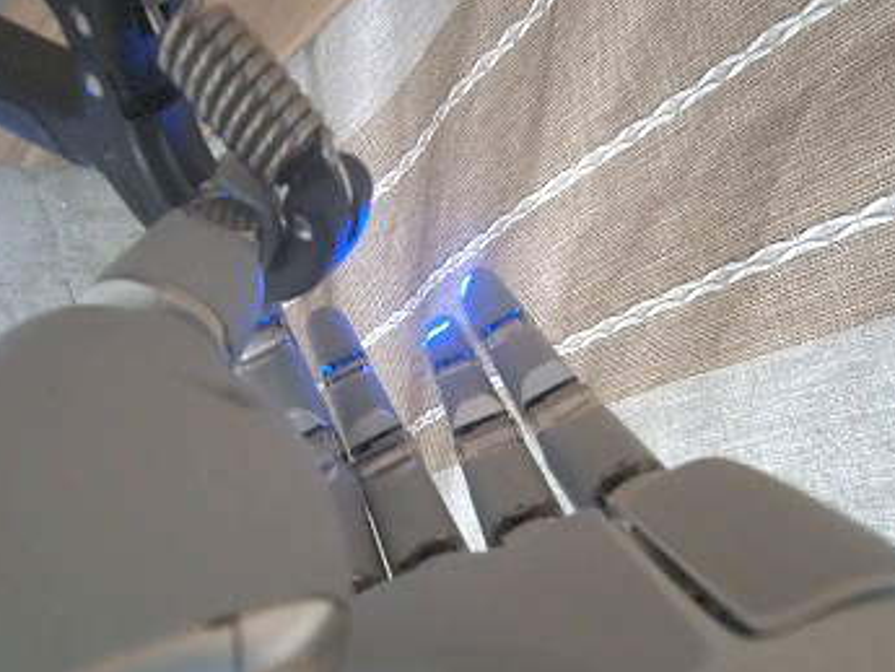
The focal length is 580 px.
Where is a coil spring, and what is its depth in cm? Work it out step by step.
Location: (219, 63)
Endpoints: (192, 104), (261, 45)
Size in the image = √((261 - 192)² + (104 - 45)²) = 91 px
True size ≈ 1.5 cm
Distance from the camera = focal length × true size / size in the image = 580 × 1.5 / 91 = 9.6 cm
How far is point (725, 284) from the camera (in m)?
0.374
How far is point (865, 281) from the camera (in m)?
0.325
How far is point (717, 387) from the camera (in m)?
0.395
